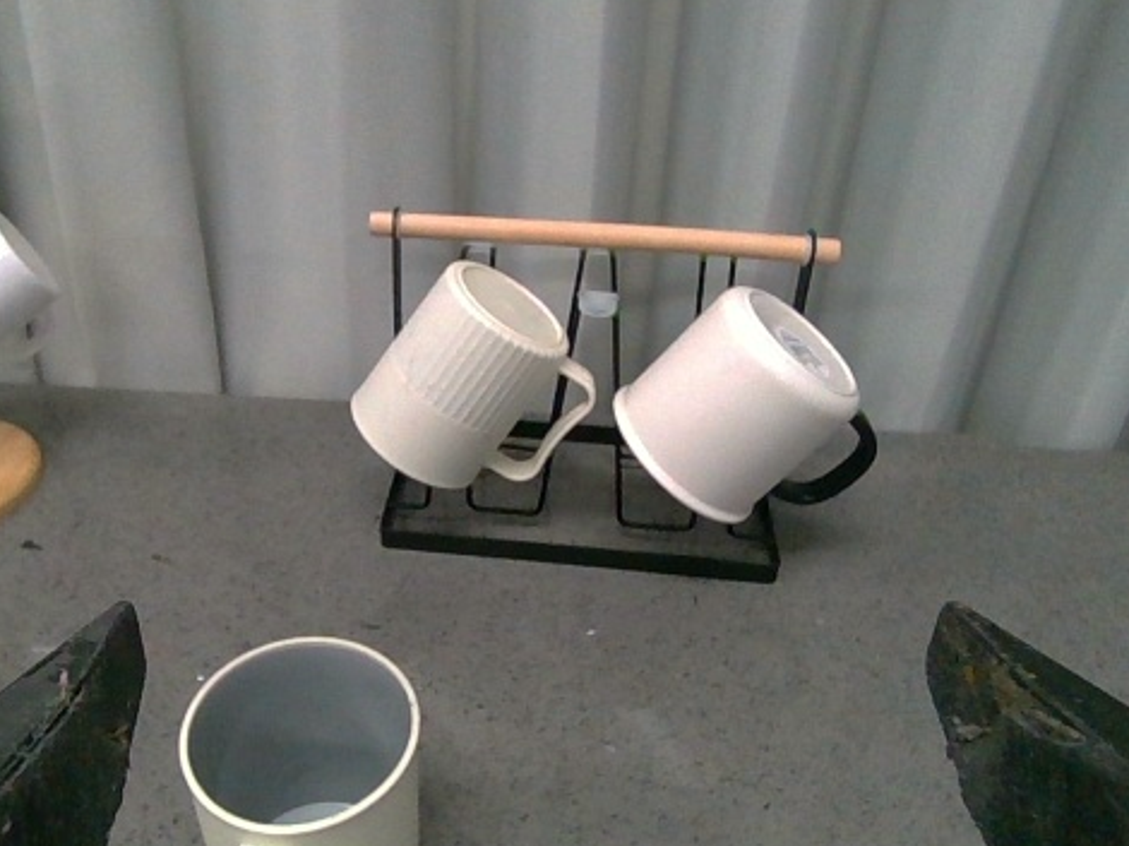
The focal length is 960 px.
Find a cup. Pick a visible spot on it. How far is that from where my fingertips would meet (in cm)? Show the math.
Where the fingertips would meet: at (513, 628), depth ≈ 10.0 cm
Cup: at (299, 799), depth ≈ 40.0 cm
Forward = object depth - fingertip depth = 40.0 - 10.0 = 30.0 cm
Right of the fingertips ≈ -6.6 cm
Down from the fingertips ≈ 14.0 cm
Straight-line distance = √(forward² + right² + down²) = √(30.0² + (-6.6)² + 14.0²) = 33.8 cm
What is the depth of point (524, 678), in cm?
46.8
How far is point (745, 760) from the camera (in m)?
0.425
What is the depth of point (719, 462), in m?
0.466
